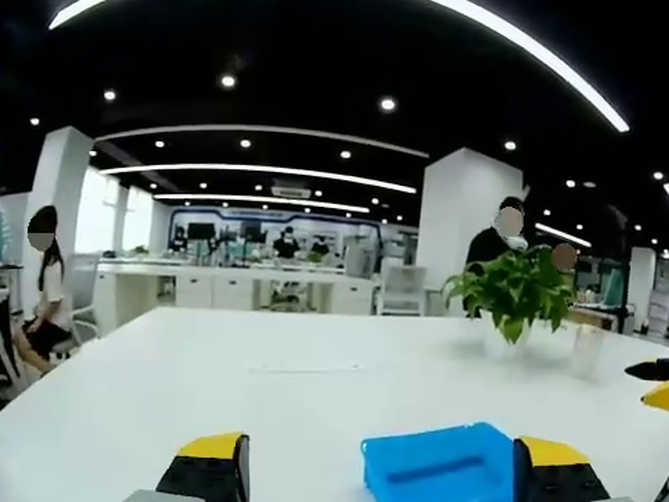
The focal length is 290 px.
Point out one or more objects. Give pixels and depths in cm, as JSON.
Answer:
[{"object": "potted plant", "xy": [514, 294], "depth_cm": 60.6}, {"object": "blue container", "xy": [438, 479], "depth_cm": 23.7}]

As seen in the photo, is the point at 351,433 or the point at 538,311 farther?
the point at 538,311

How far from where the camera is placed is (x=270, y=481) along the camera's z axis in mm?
236

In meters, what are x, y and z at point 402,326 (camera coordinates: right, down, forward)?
(0.251, 0.281, 1.042)

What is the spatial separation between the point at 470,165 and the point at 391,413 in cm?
323.4

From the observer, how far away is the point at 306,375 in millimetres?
548

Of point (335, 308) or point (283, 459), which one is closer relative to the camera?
point (283, 459)

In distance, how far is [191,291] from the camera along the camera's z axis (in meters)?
2.50

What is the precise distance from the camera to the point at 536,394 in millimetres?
443

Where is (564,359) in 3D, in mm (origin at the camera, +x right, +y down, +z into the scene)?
(708, 318, 653)

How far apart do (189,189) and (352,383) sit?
642.4 cm

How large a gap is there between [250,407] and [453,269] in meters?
2.87

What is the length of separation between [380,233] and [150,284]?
3903 millimetres

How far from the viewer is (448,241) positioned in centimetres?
309.4

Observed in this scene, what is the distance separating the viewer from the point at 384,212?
5565 mm

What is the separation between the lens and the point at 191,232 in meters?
5.17

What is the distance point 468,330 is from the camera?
1025 mm
